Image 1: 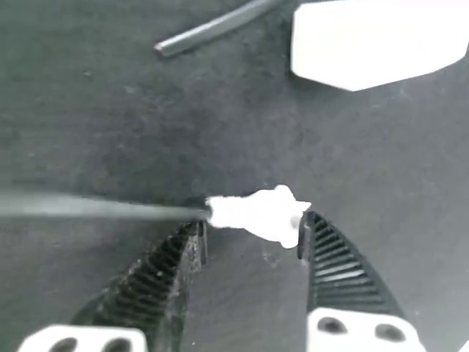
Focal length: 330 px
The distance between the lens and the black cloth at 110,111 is 9.4 cm.
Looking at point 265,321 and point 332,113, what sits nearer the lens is point 332,113.
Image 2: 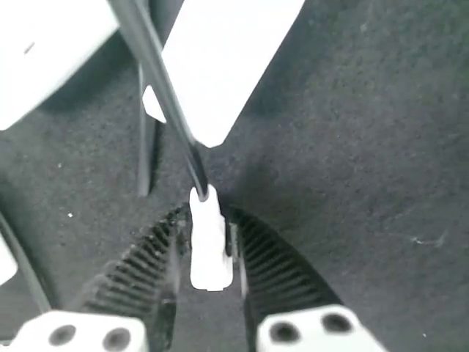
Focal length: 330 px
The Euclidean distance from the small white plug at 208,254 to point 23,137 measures 7.5 cm.
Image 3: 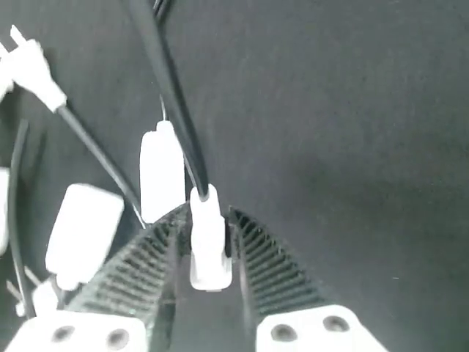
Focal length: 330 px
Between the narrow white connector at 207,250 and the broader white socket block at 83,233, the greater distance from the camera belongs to the broader white socket block.
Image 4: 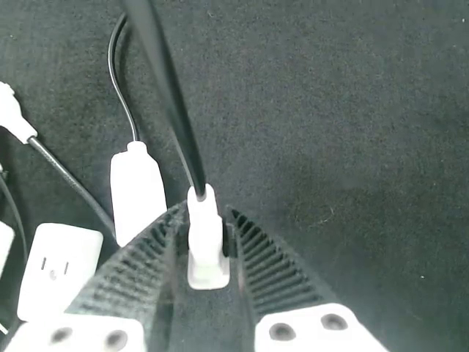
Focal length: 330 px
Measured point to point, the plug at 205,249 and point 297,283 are 4.0 cm apart.
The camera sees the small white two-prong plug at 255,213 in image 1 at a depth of 13.1 cm.
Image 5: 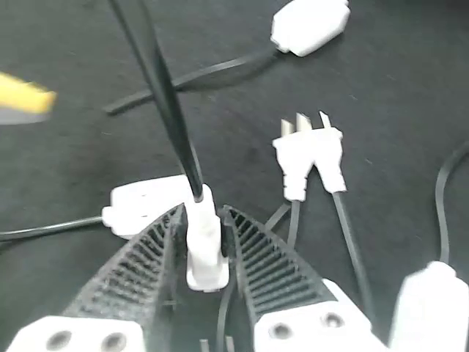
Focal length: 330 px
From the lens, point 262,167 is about 21.1 cm away.
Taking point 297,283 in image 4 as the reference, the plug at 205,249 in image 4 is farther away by 2.8 cm.
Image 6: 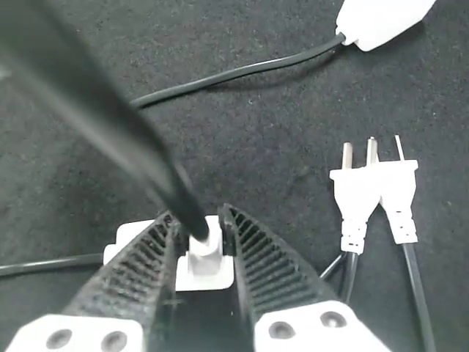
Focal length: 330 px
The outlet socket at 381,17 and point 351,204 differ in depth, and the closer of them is point 351,204.
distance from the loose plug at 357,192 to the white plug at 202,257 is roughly 8.1 cm
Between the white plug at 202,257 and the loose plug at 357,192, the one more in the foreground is the white plug.
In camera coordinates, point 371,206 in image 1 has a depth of 18.2 cm.
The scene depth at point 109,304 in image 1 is 8.4 cm.
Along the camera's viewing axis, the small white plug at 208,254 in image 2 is 12.0 cm out.
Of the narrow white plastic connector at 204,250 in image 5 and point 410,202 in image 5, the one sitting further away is point 410,202 in image 5.
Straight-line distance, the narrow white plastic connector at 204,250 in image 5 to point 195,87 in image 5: 14.7 cm.
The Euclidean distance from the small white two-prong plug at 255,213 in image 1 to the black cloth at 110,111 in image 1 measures 6.7 cm.
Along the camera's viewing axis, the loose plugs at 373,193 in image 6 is 15.5 cm out.
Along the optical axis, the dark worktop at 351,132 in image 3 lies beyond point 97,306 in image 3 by 12.4 cm.
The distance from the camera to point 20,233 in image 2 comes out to 13.3 cm.
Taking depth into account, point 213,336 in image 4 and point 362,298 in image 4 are 7.9 cm apart.
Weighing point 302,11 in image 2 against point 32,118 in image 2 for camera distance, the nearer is point 302,11 in image 2.
